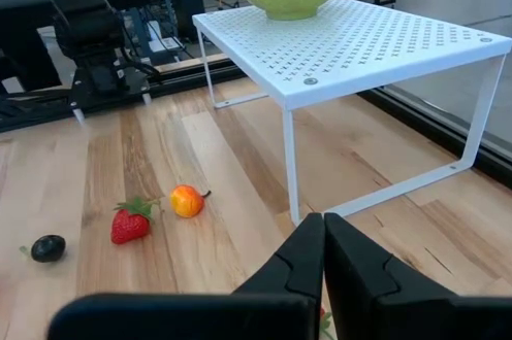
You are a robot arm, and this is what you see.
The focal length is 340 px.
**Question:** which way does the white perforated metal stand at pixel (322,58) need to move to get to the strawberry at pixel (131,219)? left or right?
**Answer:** left

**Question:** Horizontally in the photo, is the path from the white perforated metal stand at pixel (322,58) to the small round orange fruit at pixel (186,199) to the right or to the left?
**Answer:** left

